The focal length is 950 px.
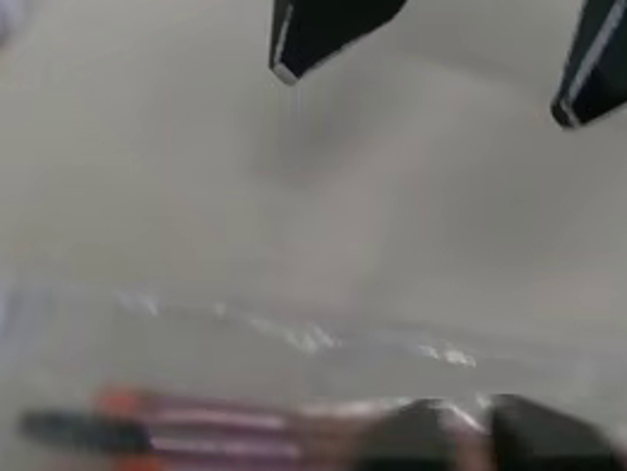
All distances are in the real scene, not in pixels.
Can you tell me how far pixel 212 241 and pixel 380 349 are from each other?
0.170 feet

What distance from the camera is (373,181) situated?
25.4 centimetres

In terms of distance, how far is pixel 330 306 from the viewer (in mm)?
216

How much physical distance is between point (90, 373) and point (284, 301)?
1.82 inches

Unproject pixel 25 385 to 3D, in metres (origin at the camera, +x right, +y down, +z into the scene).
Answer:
(-0.058, 0.031, 0.194)

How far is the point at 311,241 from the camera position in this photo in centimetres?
23.3

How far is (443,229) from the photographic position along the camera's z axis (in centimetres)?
24.1

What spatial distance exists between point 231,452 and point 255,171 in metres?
0.096

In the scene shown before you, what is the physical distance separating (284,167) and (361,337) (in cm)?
6.4

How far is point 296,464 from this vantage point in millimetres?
174

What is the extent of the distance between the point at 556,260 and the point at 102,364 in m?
0.112

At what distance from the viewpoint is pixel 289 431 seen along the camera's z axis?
18.3 centimetres

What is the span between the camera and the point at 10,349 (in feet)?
0.660

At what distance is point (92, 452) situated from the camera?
17.9 cm

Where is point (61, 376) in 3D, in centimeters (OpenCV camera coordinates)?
(-5.2, 2.9, 19.6)

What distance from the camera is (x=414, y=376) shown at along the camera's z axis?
0.660 feet

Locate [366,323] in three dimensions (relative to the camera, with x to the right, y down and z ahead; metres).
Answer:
(0.012, 0.020, 0.213)
